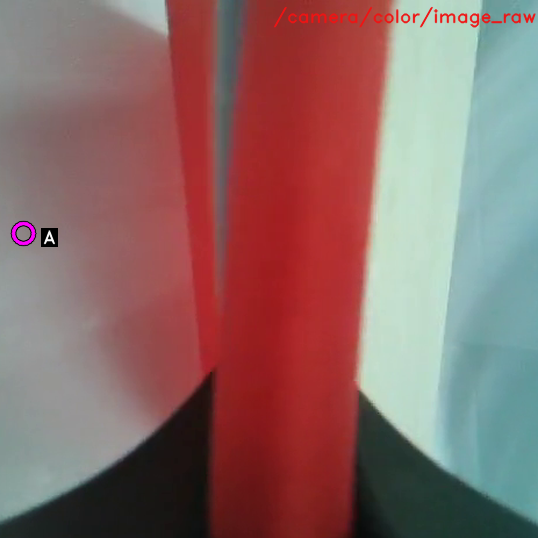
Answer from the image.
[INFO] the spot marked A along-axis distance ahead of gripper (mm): 21
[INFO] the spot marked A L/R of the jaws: left
